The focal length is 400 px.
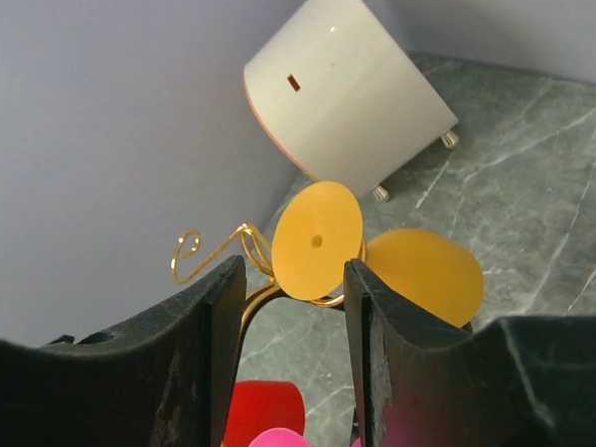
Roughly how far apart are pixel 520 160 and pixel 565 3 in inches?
6.86

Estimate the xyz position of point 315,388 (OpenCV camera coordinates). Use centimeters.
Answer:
(2.6, 24.0, 58.0)

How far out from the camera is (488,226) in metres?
0.474

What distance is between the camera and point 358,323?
0.114m

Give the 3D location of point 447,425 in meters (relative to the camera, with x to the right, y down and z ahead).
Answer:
(0.021, 0.028, 0.055)

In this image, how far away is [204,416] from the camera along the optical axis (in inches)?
3.96

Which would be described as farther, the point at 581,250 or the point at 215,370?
the point at 581,250

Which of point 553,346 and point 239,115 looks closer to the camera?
point 553,346

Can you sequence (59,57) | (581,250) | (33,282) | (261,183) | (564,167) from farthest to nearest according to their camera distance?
(261,183), (33,282), (59,57), (564,167), (581,250)

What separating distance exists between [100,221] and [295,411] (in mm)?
451

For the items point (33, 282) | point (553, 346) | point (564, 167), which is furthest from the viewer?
point (33, 282)

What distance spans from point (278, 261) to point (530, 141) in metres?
0.383

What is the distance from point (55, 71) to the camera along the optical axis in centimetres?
54.3

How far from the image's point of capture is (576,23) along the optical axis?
37.2 cm

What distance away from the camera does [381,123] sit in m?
0.437

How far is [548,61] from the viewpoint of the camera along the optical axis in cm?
46.0

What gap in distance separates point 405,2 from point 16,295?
2.427ft

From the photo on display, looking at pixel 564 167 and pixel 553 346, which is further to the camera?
pixel 564 167

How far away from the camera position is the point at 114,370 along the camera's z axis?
5.4 centimetres

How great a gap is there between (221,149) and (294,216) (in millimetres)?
483

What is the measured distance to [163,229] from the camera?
72.2 cm

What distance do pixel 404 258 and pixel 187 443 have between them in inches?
9.01

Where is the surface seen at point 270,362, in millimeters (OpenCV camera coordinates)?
(-46, 231, 663)
